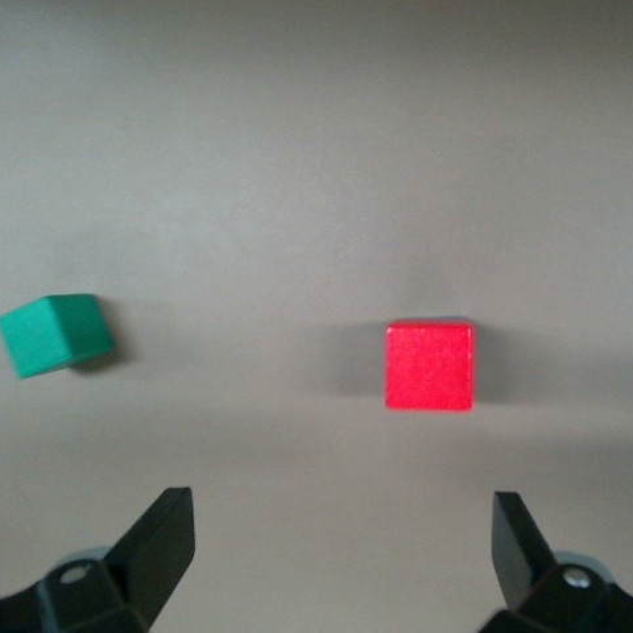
Prompt: How would you describe where the red block is, relative to the fingers, on all three gripper axes?
a) left: 0.04 m / down: 0.02 m / forward: 0.14 m
b) left: 0.04 m / up: 0.02 m / forward: 0.14 m
c) right: 0.04 m / down: 0.02 m / forward: 0.14 m
d) right: 0.04 m / up: 0.02 m / forward: 0.14 m
Response: d)

